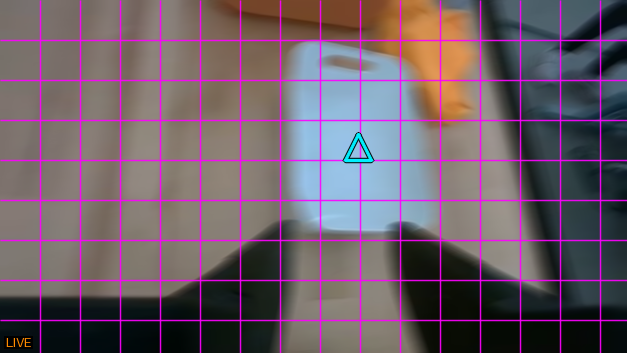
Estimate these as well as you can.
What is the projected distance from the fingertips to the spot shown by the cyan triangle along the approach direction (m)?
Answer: 0.292
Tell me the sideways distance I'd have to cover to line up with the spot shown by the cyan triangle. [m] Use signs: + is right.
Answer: 0.042
